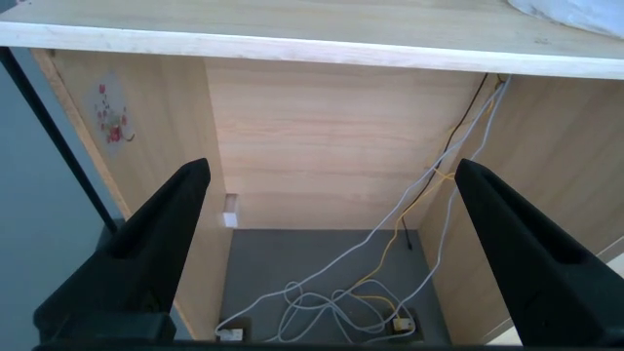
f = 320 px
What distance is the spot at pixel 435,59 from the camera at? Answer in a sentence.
The spot at pixel 435,59 has a depth from the camera of 10.0 inches.
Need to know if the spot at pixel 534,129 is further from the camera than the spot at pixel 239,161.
No
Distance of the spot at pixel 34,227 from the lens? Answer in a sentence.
From the look of it, the spot at pixel 34,227 is 47.3 inches from the camera.
